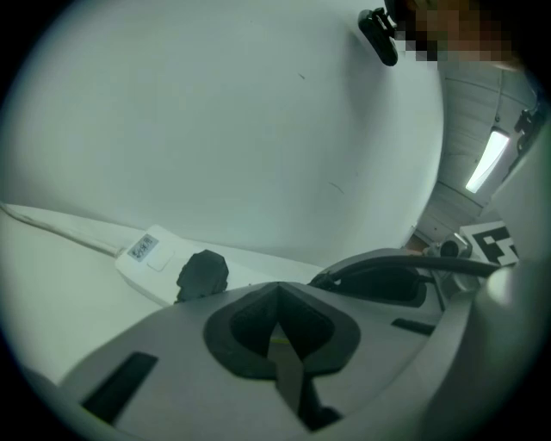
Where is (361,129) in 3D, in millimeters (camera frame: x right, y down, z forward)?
(121, -128, 144)

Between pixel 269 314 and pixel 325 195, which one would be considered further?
pixel 325 195

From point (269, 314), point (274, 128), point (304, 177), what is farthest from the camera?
point (304, 177)

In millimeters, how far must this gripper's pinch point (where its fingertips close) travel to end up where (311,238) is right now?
122

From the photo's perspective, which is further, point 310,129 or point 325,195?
point 325,195

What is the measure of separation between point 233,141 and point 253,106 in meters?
0.039

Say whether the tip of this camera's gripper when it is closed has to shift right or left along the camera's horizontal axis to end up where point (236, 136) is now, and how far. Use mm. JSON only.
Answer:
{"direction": "left", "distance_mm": 46}

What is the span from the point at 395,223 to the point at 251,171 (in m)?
0.414

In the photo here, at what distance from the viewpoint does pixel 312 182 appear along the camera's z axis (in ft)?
0.555

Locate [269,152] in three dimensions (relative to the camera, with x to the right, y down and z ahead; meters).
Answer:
(-0.007, -0.071, 0.128)

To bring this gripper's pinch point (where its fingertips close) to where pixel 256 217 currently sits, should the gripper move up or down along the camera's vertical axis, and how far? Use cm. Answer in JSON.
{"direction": "up", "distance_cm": 5.6}

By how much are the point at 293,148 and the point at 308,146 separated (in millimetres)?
21

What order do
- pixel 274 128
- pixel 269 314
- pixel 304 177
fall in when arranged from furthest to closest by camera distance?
pixel 304 177 → pixel 274 128 → pixel 269 314

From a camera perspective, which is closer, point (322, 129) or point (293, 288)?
point (293, 288)

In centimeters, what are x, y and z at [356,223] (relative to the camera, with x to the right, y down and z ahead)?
(16.5, 0.8, 24.2)

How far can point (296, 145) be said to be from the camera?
5.30 inches

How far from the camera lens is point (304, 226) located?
0.661 ft

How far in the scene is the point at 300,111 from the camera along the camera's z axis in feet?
0.370

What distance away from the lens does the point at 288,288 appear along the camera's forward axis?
0.292ft

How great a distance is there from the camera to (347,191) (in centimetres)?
19.6

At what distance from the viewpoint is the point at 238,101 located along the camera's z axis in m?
0.093

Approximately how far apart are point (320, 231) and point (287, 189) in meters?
0.103

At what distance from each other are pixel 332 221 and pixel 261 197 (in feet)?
0.446

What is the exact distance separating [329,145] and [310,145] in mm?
29

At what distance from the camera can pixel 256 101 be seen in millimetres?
97

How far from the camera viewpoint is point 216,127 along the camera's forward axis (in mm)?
101

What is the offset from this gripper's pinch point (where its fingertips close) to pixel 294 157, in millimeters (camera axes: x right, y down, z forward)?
(14, -126, 32)
